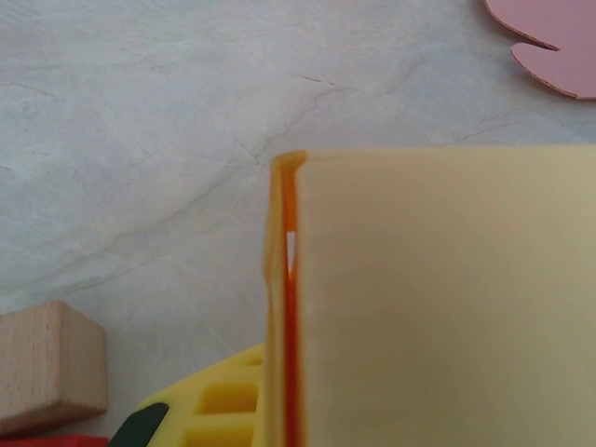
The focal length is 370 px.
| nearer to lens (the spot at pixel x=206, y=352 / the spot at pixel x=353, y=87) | spot at pixel x=206, y=352 |
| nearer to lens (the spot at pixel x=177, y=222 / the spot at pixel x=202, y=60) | spot at pixel x=177, y=222 |
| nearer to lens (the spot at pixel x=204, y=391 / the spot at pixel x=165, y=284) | spot at pixel x=204, y=391 |
